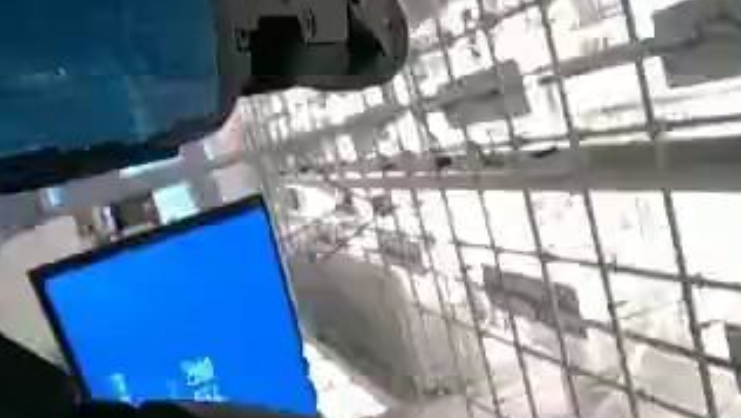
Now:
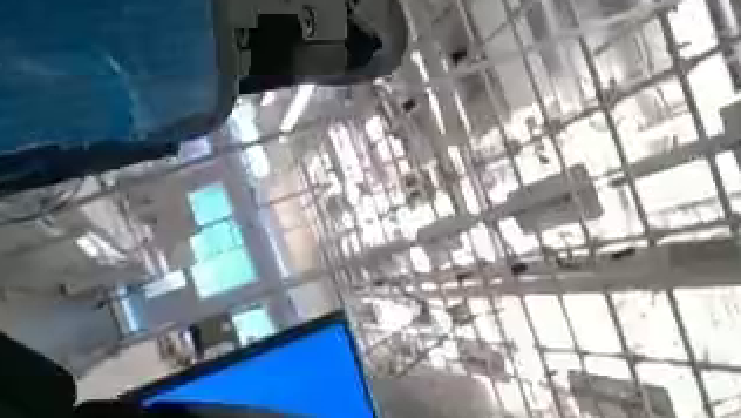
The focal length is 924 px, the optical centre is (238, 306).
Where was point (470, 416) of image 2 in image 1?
[384, 306]
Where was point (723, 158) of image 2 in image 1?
[650, 63]
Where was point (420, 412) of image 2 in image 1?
[336, 299]
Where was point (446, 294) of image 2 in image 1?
[369, 184]
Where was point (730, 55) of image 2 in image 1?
out of view
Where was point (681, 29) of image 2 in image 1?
out of view
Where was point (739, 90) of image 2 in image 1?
out of view
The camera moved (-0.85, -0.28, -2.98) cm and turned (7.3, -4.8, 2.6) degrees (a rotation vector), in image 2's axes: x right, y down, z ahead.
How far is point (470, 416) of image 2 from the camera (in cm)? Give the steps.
In image 1: (384, 306)
Lens distortion: small
Without the rotation = (384, 306) rotated by (-7.3, 4.8, -2.6) degrees = (469, 417)
Parallax in x = 469 − 470 = -1 px, too small to triangulate
Estimated depth ≈ 629.0 cm
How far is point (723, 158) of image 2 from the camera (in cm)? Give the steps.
In image 1: (650, 63)
Lens distortion: small
Without the rotation = (650, 63) rotated by (-7.3, 4.8, -2.6) degrees = (725, 158)
Parallax in x = 725 − 723 = 2 px, too small to triangulate
Estimated depth ≈ 355.9 cm
